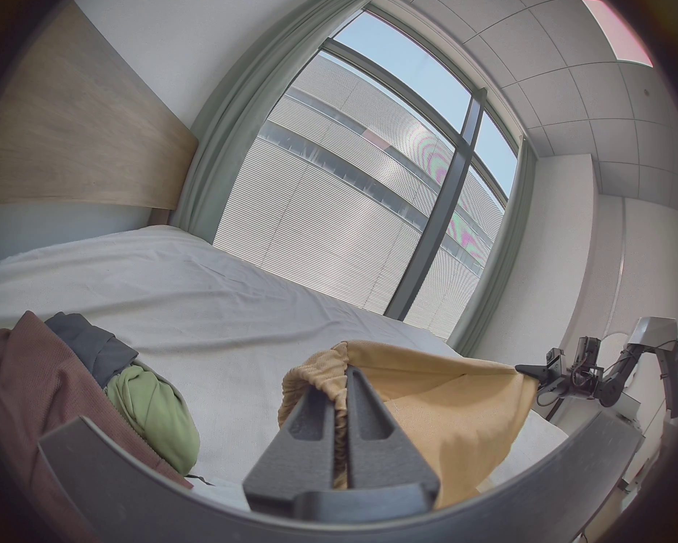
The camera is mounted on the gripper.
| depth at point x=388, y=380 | 100 mm. |
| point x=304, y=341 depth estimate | 482 mm. |
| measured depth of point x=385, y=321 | 1139 mm. |
